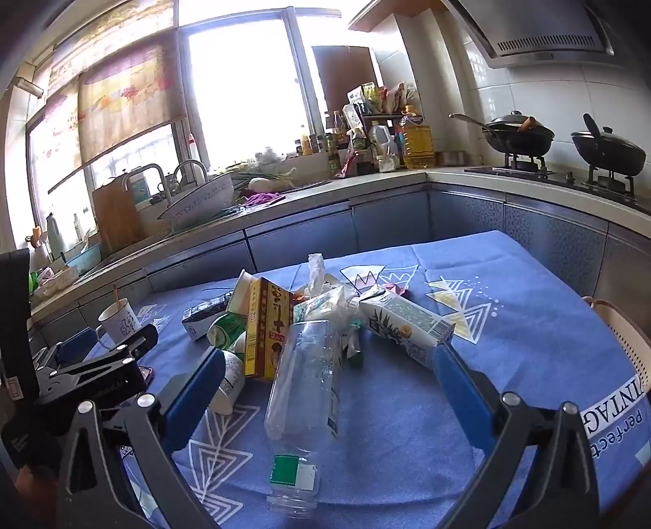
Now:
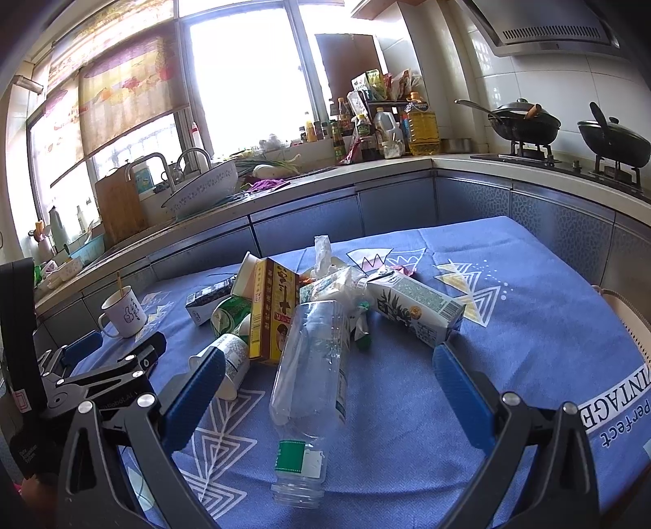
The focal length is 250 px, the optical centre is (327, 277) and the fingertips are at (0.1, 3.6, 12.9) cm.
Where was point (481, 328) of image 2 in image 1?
[472, 345]
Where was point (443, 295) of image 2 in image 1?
[433, 314]
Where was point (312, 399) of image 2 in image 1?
[306, 415]
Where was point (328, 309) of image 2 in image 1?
[321, 329]
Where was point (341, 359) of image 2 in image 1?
[334, 377]
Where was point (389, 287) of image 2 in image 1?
[381, 307]
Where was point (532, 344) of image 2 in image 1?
[521, 359]
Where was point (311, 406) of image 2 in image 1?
[305, 421]
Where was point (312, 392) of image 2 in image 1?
[305, 408]
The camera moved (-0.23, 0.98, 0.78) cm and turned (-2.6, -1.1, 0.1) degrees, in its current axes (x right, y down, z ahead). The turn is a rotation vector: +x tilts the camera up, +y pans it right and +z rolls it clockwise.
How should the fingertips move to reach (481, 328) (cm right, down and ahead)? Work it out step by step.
In image 1: (472, 345)
Lens distortion: too large to triangulate
Depth ~ 25.4 cm
Right of the camera ~ 18.5 cm
Down from the camera ~ 6.1 cm
From the fingertips = (right, down, depth) - fingertips = (18.5, 6.1, 25.4) - (0.1, 3.6, 12.9) = (18.4, 2.5, 12.5) cm
If I closed now, would that point be between the fingertips? no
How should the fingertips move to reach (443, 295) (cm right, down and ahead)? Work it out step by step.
In image 1: (433, 314)
Lens distortion: small
With the camera's turn undone = (433, 314) rotated by (2.6, 1.1, -0.1) degrees = (438, 303)
Disparity in y = 303 - 295 = 8 px, too small to triangulate
Depth ~ 24.7 cm
Right of the camera ~ 12.5 cm
Down from the camera ~ 1.9 cm
From the fingertips = (right, down, depth) - fingertips = (12.5, 1.9, 24.7) - (0.1, 3.6, 12.9) = (12.4, -1.7, 11.8) cm
If I closed now, would that point be between the fingertips? no
